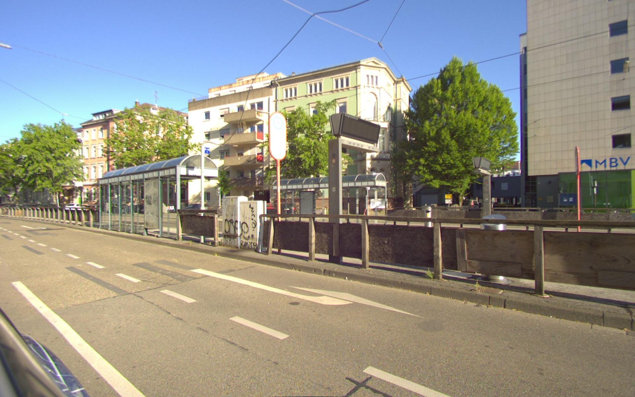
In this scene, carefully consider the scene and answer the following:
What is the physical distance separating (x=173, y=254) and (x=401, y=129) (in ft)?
113

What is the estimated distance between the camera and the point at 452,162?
94.6 feet

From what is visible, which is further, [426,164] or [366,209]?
[426,164]

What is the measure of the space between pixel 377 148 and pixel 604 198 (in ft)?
93.9

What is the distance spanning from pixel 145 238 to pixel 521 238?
12.1 meters

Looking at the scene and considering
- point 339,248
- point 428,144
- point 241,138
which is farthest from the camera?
point 241,138

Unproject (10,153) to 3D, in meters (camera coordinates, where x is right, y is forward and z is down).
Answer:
(-56.22, 61.41, -7.98)

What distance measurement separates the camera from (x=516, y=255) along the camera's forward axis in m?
4.80

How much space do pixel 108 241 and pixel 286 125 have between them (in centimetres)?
905

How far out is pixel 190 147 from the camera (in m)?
44.6

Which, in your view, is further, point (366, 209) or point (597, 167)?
point (597, 167)

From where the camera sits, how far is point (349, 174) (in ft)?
118

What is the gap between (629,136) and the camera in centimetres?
3214

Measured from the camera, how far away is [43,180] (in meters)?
54.6

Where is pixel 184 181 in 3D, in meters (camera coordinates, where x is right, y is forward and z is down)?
(-5.58, 14.35, -0.69)

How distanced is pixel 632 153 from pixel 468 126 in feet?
48.8

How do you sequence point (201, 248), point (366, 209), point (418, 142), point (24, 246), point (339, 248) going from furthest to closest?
1. point (418, 142)
2. point (366, 209)
3. point (24, 246)
4. point (201, 248)
5. point (339, 248)

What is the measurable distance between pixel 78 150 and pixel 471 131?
6073 cm

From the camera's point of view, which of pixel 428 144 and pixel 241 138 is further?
pixel 241 138

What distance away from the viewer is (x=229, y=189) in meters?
39.1

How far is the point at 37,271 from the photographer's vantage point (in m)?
7.19

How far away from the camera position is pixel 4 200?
249ft

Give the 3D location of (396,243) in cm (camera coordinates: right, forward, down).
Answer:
(154, 604, 83)
